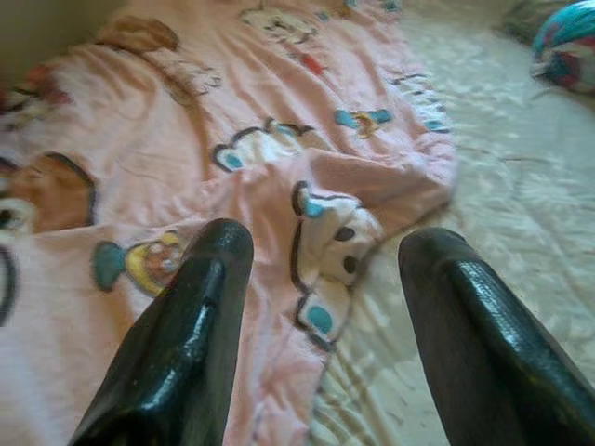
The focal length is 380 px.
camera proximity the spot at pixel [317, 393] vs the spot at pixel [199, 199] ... The spot at pixel [317, 393].
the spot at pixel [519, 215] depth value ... 53.5 cm.
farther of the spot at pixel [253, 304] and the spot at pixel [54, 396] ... The spot at pixel [253, 304].
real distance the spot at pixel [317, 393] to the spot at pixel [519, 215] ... 40.8 cm.
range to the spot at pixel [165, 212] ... 38.2 cm.
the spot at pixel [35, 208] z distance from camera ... 39.0 cm.
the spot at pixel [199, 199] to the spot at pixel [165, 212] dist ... 4.0 cm.
